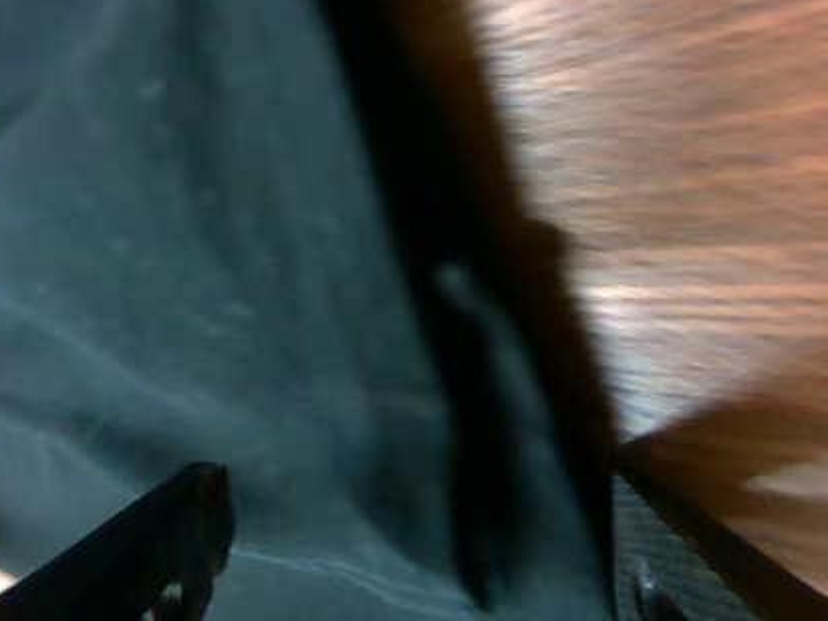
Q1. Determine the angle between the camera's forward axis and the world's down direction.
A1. Roughly 44°.

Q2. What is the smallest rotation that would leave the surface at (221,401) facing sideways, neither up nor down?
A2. Roughly 86°.

